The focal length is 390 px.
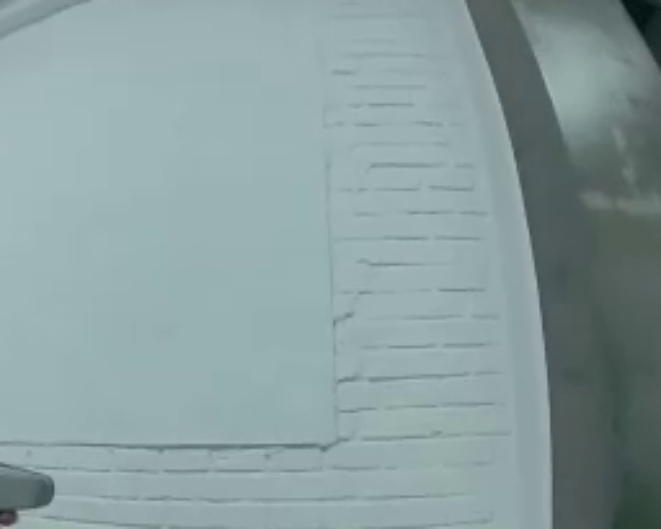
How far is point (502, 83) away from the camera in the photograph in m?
0.969

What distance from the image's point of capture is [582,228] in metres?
0.675

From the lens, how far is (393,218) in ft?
2.980

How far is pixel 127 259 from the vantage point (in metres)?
0.891

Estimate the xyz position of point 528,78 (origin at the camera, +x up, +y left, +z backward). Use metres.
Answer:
(0.434, -0.433, -0.849)

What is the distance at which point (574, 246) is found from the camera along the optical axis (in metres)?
0.694

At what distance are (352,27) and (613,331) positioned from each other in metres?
1.057

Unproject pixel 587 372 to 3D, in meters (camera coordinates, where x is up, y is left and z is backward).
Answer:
(-0.167, -0.464, -0.617)

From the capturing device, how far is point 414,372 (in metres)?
0.777

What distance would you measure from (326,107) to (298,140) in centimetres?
12.7

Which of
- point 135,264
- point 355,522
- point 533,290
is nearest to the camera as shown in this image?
point 355,522

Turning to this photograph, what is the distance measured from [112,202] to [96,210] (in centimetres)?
4.7

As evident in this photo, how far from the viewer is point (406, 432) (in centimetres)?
73.0

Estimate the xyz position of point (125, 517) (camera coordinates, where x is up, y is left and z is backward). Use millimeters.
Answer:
(-532, 460, -664)

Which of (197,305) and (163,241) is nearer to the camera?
(197,305)

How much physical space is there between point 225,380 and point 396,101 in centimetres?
81.0

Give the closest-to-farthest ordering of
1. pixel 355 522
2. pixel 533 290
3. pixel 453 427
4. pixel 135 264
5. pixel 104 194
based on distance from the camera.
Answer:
pixel 355 522
pixel 453 427
pixel 533 290
pixel 135 264
pixel 104 194

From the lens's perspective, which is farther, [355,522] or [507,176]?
[507,176]

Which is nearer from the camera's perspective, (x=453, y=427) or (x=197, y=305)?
(x=453, y=427)

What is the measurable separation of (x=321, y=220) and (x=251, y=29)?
0.702 m

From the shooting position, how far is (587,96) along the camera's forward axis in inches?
30.12

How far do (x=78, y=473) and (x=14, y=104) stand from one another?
125.3 cm

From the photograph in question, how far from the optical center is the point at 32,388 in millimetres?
778
